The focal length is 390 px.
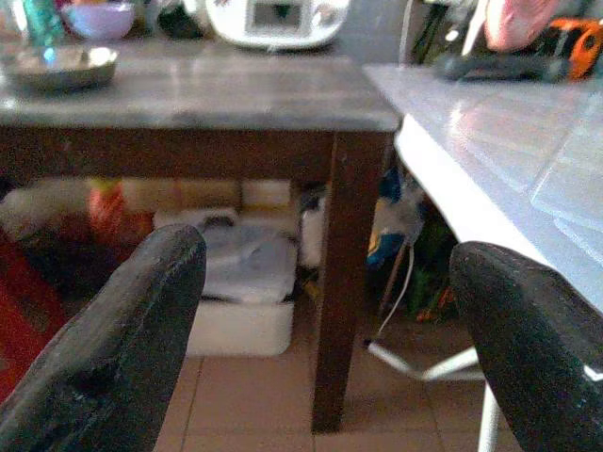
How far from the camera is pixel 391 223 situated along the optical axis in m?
0.85

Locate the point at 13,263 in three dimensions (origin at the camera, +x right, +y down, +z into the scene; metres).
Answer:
(-0.661, 0.084, 0.849)

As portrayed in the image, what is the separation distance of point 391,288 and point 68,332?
106.6cm

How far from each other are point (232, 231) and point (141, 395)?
0.94 m

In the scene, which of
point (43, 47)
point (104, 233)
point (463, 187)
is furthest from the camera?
point (104, 233)

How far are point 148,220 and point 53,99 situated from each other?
0.69 metres

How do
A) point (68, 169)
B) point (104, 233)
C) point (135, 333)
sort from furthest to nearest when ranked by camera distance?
1. point (104, 233)
2. point (68, 169)
3. point (135, 333)

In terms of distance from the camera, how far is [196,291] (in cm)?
9.3

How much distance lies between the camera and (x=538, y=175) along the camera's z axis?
29.1cm

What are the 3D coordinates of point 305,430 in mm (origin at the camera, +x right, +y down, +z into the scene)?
(-1, 457, 844)

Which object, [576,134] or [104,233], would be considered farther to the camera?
[104,233]

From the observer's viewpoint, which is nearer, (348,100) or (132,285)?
(132,285)

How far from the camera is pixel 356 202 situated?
488mm

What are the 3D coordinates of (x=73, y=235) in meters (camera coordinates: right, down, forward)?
(-0.678, 0.029, 1.100)

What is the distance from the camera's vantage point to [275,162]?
0.45m

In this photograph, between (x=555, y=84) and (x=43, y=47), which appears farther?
(x=43, y=47)

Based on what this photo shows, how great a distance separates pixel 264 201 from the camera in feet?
3.46

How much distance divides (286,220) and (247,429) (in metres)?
0.51

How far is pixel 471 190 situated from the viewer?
0.27m

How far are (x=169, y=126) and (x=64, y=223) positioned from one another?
87.9 centimetres

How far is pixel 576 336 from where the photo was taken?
0.202ft

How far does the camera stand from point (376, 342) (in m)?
1.05
